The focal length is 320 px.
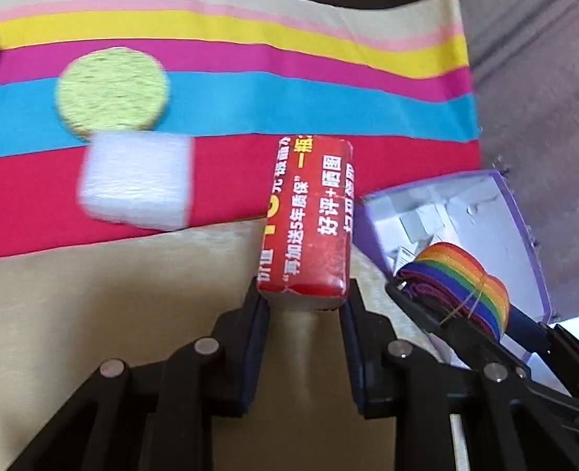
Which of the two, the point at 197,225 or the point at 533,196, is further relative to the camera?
the point at 533,196

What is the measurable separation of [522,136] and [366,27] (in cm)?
77.3

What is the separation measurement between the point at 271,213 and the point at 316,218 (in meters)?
0.015

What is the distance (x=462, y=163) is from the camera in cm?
36.6

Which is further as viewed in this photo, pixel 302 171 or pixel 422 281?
pixel 422 281

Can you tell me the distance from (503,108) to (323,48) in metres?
0.848

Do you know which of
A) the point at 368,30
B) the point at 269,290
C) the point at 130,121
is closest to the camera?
the point at 269,290

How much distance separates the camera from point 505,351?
127mm

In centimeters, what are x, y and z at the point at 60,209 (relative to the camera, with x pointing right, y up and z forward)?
(-12.9, 1.1, 14.7)

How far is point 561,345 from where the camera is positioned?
0.468 feet

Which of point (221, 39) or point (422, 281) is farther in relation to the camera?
point (221, 39)

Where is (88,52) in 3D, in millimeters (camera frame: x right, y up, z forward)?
(-158, 134, 181)

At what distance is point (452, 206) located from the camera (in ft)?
1.544

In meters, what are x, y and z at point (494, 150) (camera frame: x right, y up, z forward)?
(0.700, 0.277, 0.908)

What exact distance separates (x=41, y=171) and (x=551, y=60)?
1.142m

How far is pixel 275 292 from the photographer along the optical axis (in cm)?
9.5

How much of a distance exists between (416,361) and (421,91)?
41.2 cm

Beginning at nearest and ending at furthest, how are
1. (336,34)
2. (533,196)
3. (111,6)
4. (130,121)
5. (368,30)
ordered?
1. (130,121)
2. (111,6)
3. (336,34)
4. (368,30)
5. (533,196)

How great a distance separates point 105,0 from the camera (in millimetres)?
202

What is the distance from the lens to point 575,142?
0.647 m

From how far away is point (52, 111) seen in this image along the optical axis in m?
0.157

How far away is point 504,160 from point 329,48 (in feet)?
2.894

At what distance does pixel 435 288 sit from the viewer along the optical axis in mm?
157
